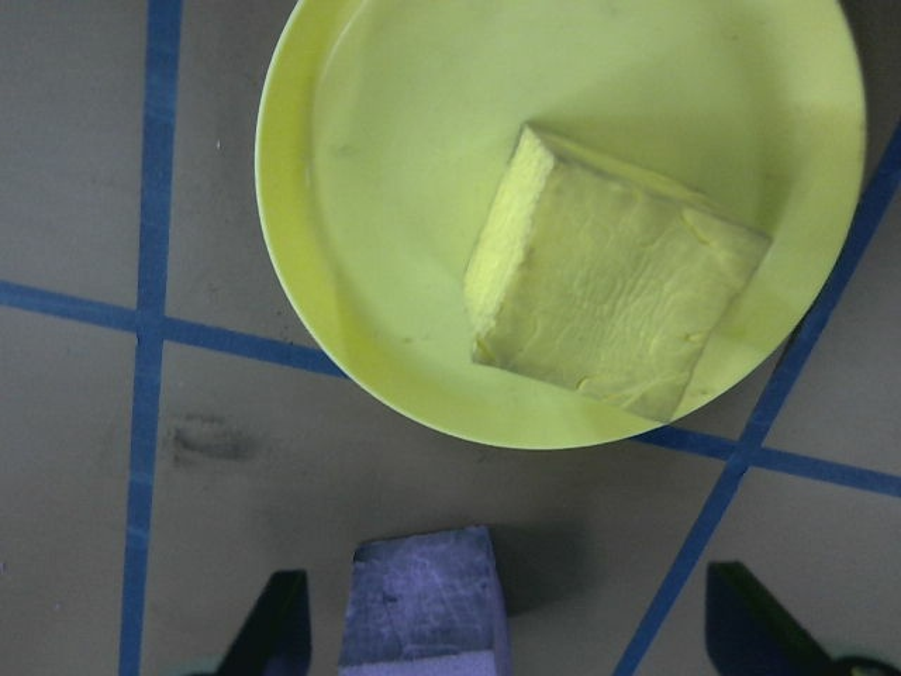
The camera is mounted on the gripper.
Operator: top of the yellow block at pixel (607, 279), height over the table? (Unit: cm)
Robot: 6.3 cm
